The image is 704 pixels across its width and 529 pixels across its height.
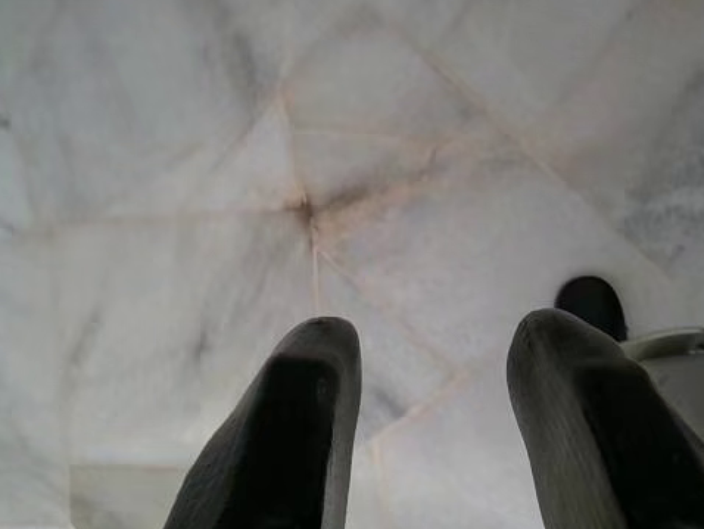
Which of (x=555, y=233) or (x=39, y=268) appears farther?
(x=39, y=268)

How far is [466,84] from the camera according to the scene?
2.151 feet

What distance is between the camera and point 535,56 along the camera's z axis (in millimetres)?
634

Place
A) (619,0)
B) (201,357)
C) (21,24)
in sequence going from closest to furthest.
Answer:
1. (619,0)
2. (201,357)
3. (21,24)

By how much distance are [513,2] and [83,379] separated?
71.5 cm

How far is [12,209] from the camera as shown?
2.859ft

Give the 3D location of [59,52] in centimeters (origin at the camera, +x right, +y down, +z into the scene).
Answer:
(-39.5, -28.7, 85.5)

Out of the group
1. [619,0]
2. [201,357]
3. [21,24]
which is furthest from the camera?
[21,24]

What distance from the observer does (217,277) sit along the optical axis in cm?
75.3

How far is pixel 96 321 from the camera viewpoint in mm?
822

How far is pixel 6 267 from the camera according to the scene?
872 millimetres

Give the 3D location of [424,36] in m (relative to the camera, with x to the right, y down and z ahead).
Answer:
(0.081, -0.252, 0.671)

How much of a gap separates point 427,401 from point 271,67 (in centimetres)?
43.2

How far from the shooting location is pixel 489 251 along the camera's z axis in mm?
645

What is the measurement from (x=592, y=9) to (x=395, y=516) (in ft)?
1.95

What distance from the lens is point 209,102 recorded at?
29.90 inches

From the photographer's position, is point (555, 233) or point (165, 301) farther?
point (165, 301)

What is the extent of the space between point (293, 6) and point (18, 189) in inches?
18.31

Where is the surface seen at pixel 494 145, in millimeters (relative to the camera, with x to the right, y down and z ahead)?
(153, -129, 645)

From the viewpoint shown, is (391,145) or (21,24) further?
(21,24)

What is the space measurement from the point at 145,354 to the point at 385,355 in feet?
1.07

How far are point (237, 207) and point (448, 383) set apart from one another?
0.33 meters

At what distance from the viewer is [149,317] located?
0.79 m
